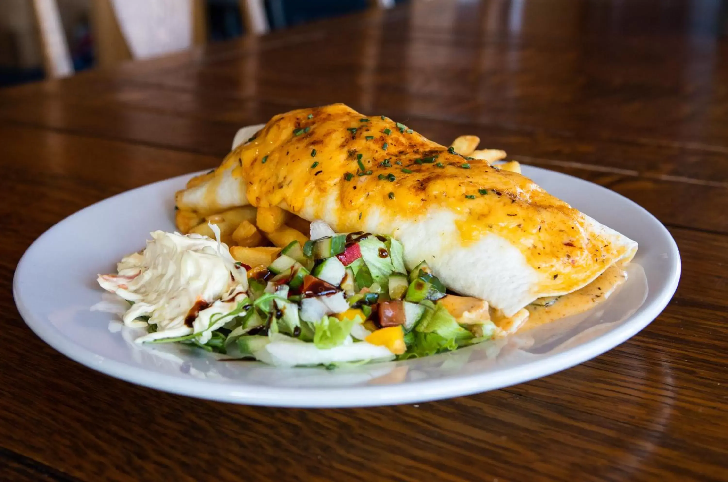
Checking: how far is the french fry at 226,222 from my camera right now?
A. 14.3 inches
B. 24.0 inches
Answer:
B
